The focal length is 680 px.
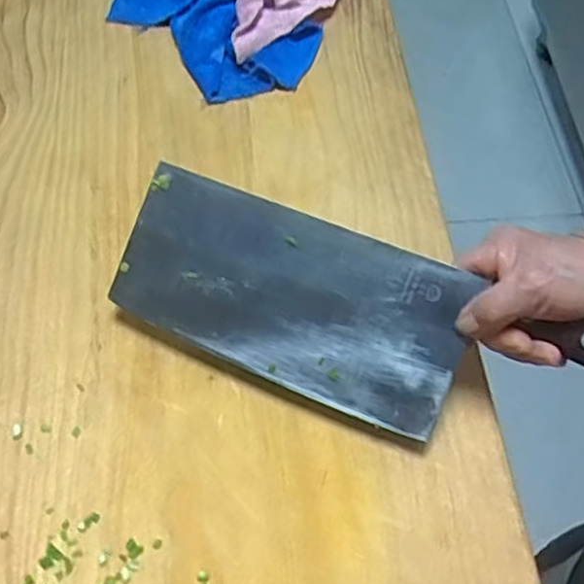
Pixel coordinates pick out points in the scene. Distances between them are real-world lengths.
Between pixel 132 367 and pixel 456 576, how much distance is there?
0.244 m

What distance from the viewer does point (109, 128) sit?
56.5 centimetres

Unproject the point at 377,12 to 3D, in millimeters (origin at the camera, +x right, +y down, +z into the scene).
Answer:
(79, -260, 640)

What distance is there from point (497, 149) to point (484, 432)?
1365 mm

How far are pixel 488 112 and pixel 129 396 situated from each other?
1.499m

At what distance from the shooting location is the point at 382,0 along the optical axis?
64.3 centimetres

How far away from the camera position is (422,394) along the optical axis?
1.399ft

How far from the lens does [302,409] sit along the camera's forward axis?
452 millimetres

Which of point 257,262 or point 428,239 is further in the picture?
point 428,239

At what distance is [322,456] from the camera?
43.9cm

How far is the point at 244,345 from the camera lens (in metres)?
0.447

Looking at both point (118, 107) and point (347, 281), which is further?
point (118, 107)

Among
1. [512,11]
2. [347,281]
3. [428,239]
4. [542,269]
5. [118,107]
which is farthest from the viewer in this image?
[512,11]

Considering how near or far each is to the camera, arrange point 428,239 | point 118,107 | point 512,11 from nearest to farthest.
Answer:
point 428,239
point 118,107
point 512,11

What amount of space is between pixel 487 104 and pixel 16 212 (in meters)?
1.459

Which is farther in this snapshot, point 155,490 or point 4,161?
point 4,161

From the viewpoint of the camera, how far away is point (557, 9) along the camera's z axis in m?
1.508

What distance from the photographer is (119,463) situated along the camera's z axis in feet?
1.413

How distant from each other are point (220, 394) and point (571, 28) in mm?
1346

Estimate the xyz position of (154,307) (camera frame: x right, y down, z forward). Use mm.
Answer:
(-92, 11, 457)

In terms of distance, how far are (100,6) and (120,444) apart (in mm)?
422

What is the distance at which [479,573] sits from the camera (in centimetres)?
40.4

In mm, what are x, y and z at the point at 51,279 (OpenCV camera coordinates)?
(-175, -9, 494)
